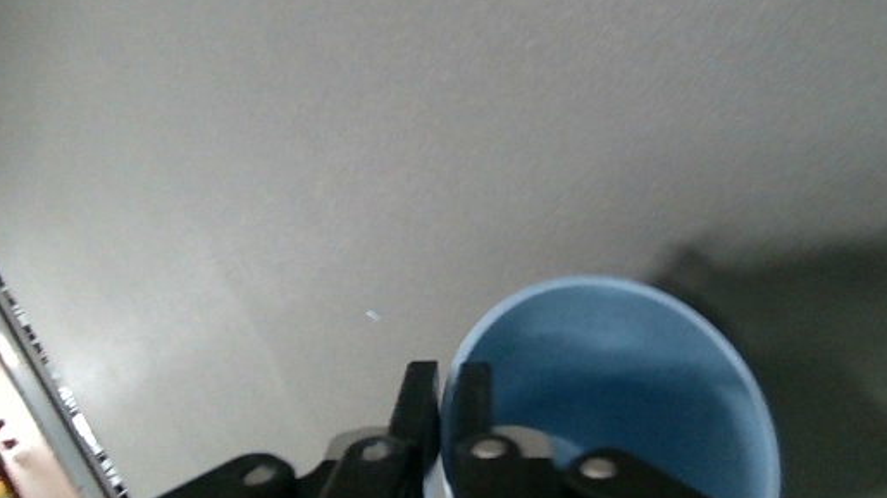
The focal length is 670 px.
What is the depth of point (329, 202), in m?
0.305
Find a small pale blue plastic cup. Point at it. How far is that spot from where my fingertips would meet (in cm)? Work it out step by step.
Where the fingertips would meet: at (450, 430), depth ≈ 16.4 cm
Small pale blue plastic cup: at (603, 361), depth ≈ 18.4 cm
Ahead = object depth - fingertip depth = 18.4 - 16.4 = 2.0 cm
Right of the fingertips ≈ 4.1 cm
Down from the fingertips ≈ -1.2 cm
Distance = sqrt(ahead^2 + right^2 + down^2) = sqrt(2.0^2 + 4.1^2 + (-1.2)^2) = 4.7 cm
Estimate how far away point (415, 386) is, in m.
0.148
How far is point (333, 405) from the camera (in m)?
0.381
